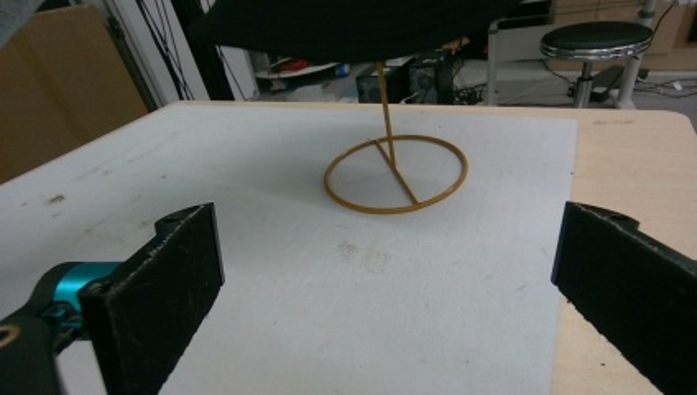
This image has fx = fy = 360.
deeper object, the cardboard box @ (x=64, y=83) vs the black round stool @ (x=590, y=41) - the cardboard box
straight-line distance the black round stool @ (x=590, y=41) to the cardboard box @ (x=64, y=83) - 223.1cm
